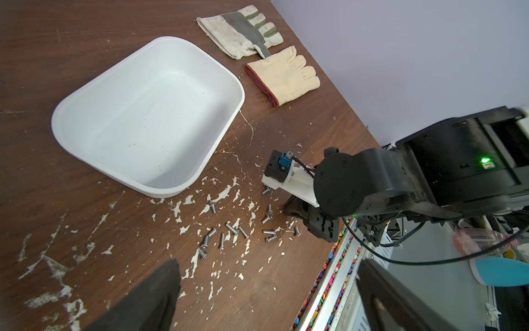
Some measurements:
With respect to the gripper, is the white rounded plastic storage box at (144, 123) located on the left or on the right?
left
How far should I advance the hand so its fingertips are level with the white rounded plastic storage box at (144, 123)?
8.9 inches
